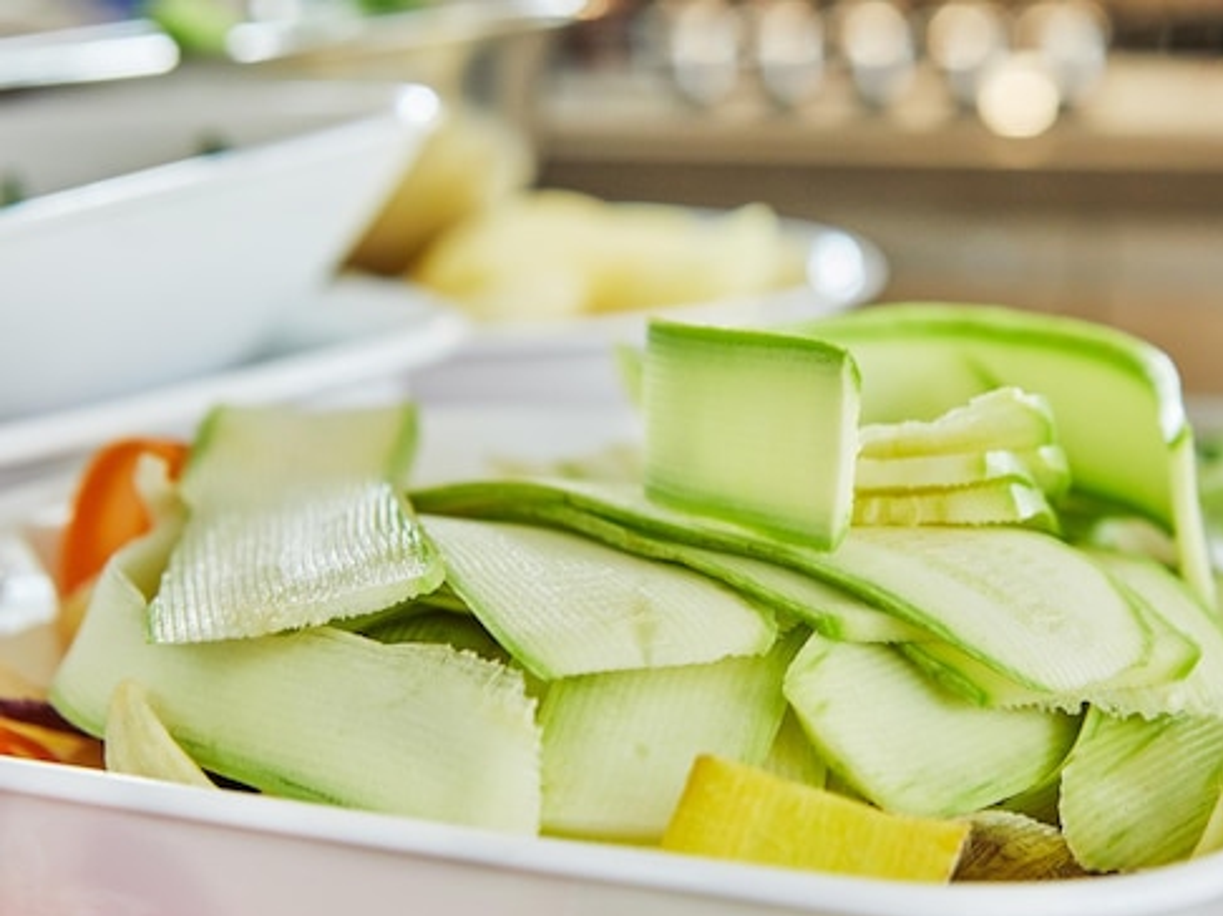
> How long is the pale green flesh at (899, 577)?
126 millimeters
> Which one is more distant from the lens: the orange vegetable piece at (109, 507) or the sliced zucchini at (318, 710)?
The orange vegetable piece
> How far into the scene is the blurred white plate at (597, 335), counting from the camera?
909 millimeters
> Width across the sliced zucchini at (318, 710), please.
28 millimeters
